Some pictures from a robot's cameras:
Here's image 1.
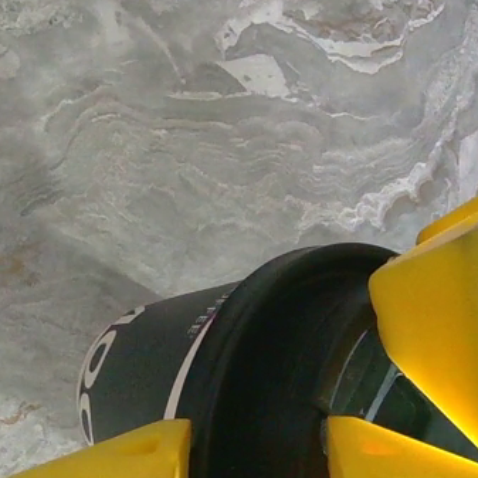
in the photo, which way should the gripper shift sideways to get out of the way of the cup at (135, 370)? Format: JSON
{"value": "right"}
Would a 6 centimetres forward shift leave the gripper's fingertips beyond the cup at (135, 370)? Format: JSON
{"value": true}
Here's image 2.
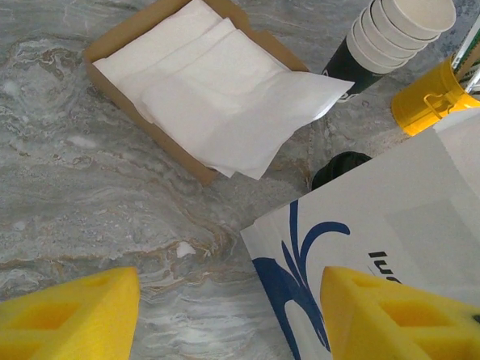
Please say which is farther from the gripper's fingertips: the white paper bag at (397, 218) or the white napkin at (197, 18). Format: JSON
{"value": "white napkin"}
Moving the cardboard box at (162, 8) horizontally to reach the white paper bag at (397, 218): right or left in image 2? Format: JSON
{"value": "right"}
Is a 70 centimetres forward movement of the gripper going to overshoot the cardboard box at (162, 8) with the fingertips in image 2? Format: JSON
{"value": true}
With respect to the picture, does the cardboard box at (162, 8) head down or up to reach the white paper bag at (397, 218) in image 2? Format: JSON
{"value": "down"}
